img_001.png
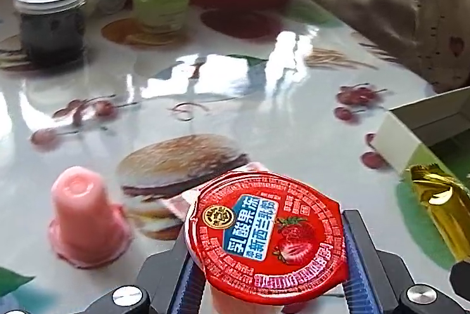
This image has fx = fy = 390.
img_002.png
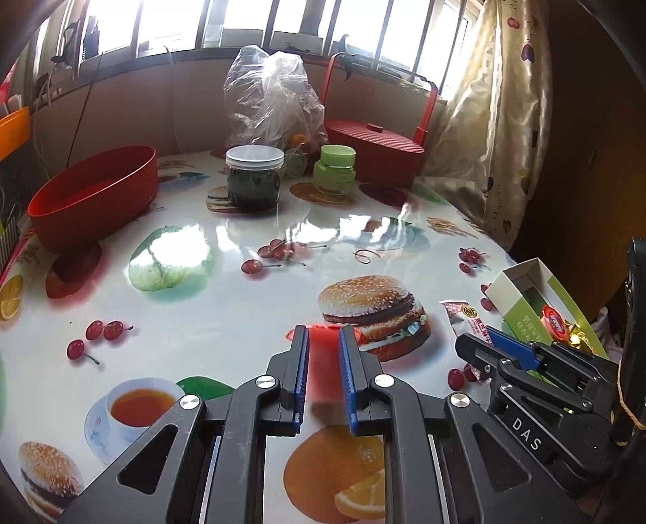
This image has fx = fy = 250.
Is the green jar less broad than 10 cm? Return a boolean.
True
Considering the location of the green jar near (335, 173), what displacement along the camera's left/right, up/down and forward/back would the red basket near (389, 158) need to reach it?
Left by 9.4 cm; down by 5.5 cm; back by 5.4 cm
